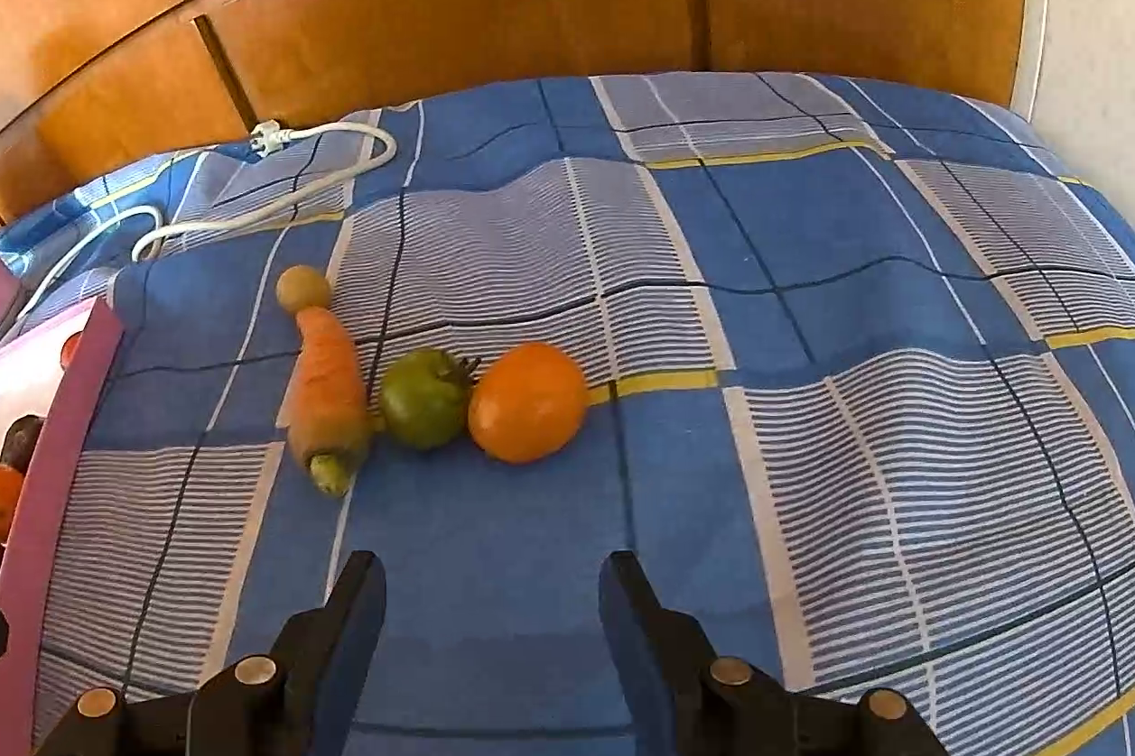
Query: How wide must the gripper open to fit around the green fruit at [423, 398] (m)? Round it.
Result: 0.03 m.
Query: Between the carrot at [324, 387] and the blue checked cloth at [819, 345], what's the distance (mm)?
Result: 178 mm.
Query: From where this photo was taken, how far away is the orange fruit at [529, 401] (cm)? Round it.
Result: 16 cm.
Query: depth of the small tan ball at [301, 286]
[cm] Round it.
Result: 24 cm.
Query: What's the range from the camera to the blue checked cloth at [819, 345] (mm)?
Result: 178 mm.
